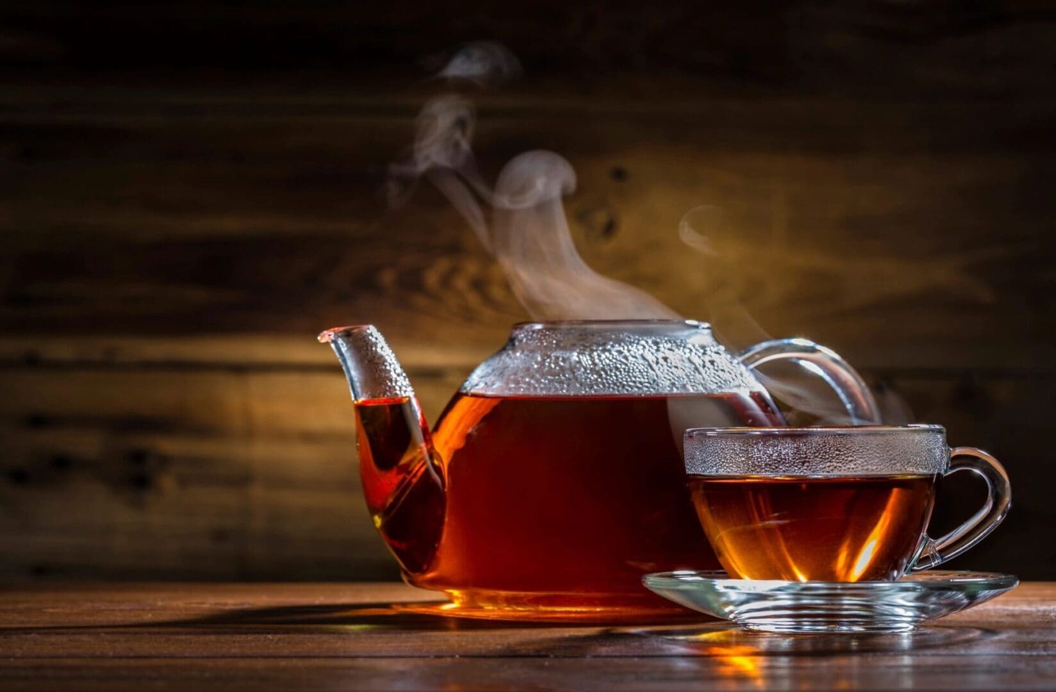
Between the spot at column 643, row 170 and the glass teapot seen at column 560, row 460, the one lying at greater depth is the spot at column 643, row 170.
The spot at column 782, row 464 appears at a camera distance of 0.78m.
The direct distance between the glass teapot seen at column 560, row 460 and the glass saucer seen at column 829, row 598 works out to 0.13m.
Measured from the camera, the farther of the glass teacup seen at column 831, row 498 and the spot at column 859, row 84 is the spot at column 859, row 84.
Measured point to point, the glass teacup seen at column 831, row 498 and the spot at column 643, row 170 are 0.44m apart.
The glass saucer seen at column 829, row 598 lies at roughly 0.74m from the camera.
From where the picture was taken, the spot at column 826, row 515 is about 0.78m away.
